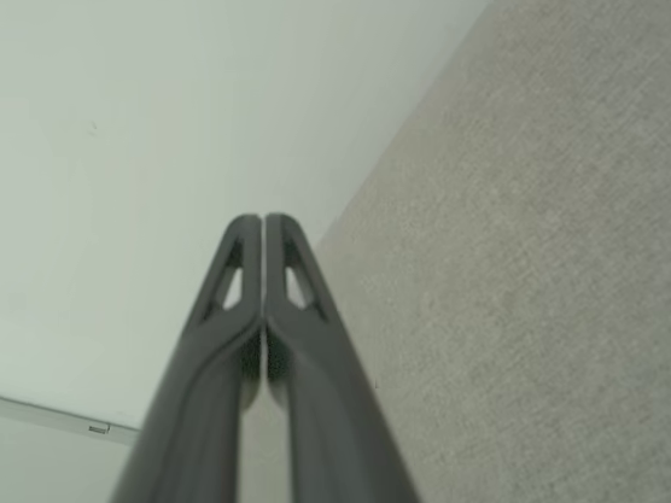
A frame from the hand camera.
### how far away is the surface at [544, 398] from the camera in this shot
236 millimeters.

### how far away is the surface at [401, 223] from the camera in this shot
395 millimeters.

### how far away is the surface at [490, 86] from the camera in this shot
346 millimeters.

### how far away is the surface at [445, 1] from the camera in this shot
572 millimeters.

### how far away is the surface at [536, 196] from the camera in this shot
275 millimeters.

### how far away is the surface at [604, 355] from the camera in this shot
218 millimeters.

